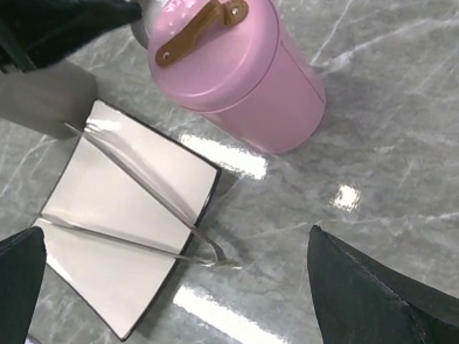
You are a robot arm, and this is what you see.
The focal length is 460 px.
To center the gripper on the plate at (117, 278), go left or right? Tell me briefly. That's left.
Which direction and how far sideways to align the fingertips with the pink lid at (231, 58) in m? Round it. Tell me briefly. For the pink lid at (231, 58): 0.03 meters right.
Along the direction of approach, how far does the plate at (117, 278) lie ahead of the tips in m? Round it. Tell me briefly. 0.17 meters from the fingertips.
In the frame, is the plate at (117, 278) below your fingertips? Yes.
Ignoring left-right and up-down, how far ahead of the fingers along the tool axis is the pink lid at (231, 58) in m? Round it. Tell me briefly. Looks like 0.20 meters.
